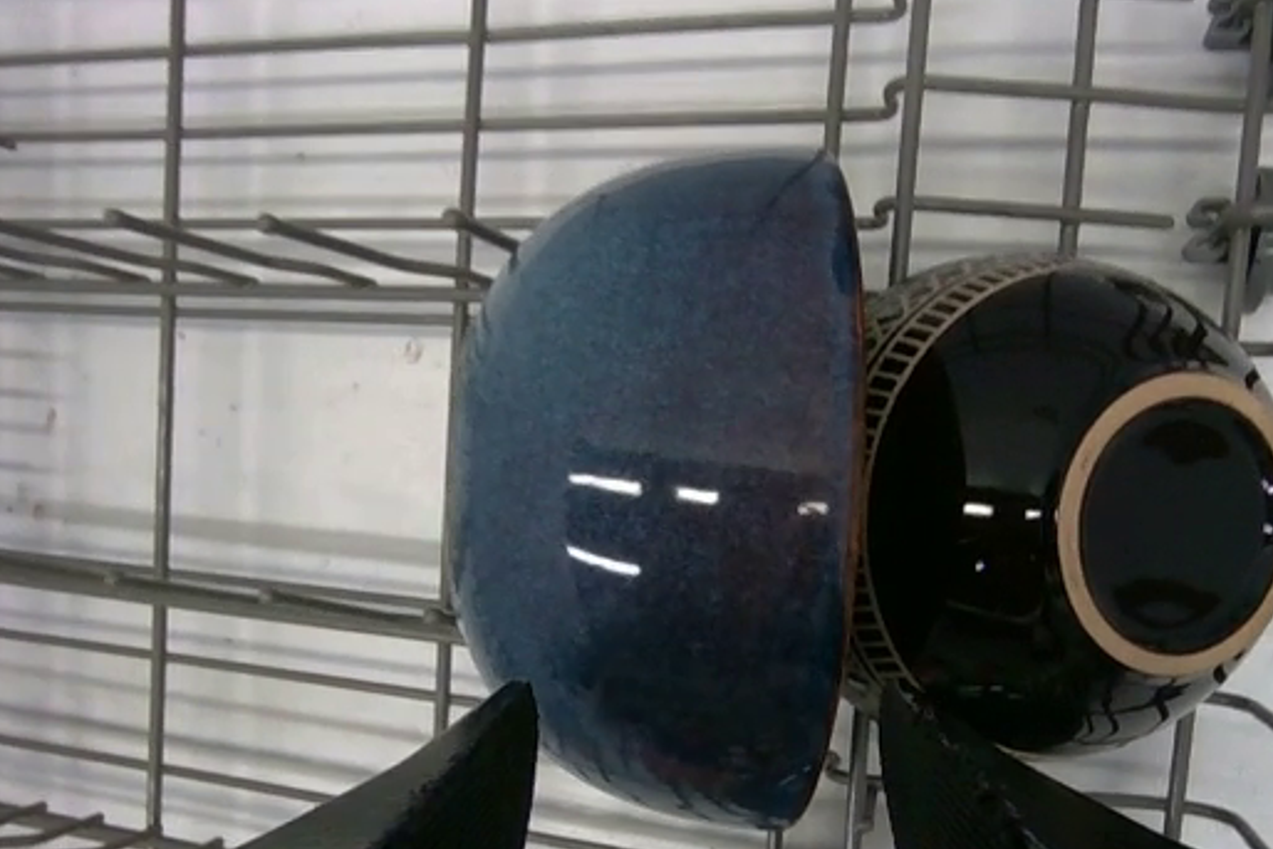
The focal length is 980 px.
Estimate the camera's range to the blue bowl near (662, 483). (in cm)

Roughly 14.5 centimeters from the viewpoint.

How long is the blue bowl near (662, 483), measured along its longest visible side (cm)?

around 10.8 centimeters

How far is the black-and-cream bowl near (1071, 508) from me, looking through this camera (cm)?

I'd say 16.6 centimeters.

